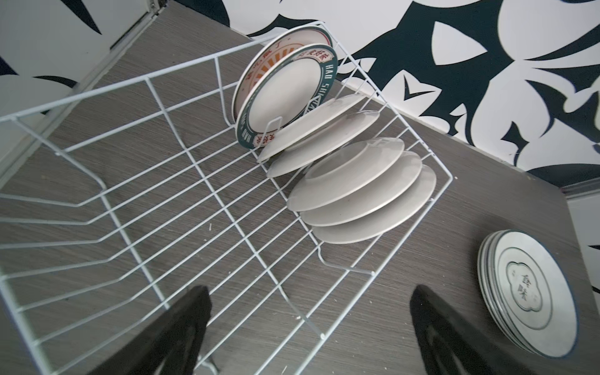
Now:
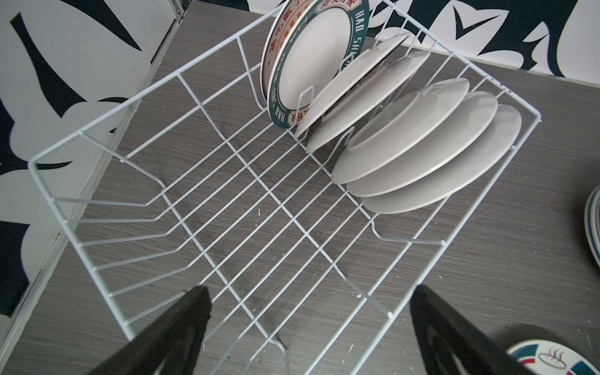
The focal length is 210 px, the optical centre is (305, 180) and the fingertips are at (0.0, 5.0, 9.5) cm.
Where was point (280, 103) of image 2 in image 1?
[248, 126]
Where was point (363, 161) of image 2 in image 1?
[317, 194]
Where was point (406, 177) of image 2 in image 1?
[350, 214]
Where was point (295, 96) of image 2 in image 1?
[263, 121]
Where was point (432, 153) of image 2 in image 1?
[373, 197]
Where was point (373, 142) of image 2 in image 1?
[328, 178]
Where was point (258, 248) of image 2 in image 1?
[204, 264]
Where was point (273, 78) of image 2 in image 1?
[245, 105]
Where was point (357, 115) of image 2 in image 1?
[319, 153]
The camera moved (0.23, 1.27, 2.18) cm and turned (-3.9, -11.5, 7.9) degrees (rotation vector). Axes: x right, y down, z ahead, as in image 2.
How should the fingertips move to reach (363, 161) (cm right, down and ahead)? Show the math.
Match in image 1: (317, 194)
Lens distortion: small, but non-square pixels can throw off triangulation
Estimated depth ≈ 21.3 cm
Right of the camera = (x − centre x) × depth / focal length = (363 − 305) × 21.3 / 210 = 5.9 cm
Down from the camera = (y − centre y) × depth / focal length = (161 − 180) × 21.3 / 210 = -1.9 cm
From the fingertips = (right, down, depth) − fingertips = (5.9, -1.9, 21.3) − (0.0, 5.0, 9.5) = (5.9, -6.9, 11.8) cm
Would closing now pinch that exact spot? no
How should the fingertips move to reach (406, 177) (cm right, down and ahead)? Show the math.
Match in image 1: (350, 214)
Lens distortion: small, but non-square pixels can throw off triangulation
Estimated depth ≈ 18.3 cm
Right of the camera = (x − centre x) × depth / focal length = (406 − 305) × 18.3 / 210 = 8.8 cm
Down from the camera = (y − centre y) × depth / focal length = (177 − 180) × 18.3 / 210 = -0.3 cm
From the fingertips = (right, down, depth) − fingertips = (8.8, -0.3, 18.3) − (0.0, 5.0, 9.5) = (8.8, -5.3, 8.8) cm
Would closing now pinch that exact spot? no
